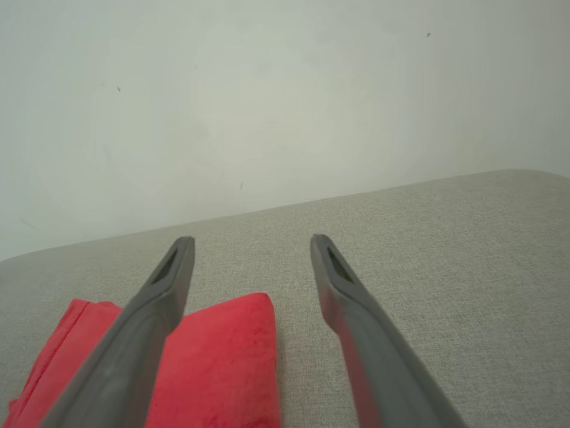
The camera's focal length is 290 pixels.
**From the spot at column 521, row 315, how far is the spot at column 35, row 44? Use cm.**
84.1 centimetres.

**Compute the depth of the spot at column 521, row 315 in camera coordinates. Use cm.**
21.4 centimetres.

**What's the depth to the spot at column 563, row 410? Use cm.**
15.6 centimetres.

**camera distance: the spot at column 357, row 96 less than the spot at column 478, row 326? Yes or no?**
No.

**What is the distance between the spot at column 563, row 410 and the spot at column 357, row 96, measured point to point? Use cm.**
51.6 centimetres.

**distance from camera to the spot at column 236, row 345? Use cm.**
18.4 centimetres.

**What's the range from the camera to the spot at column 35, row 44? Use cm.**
53.6 centimetres.

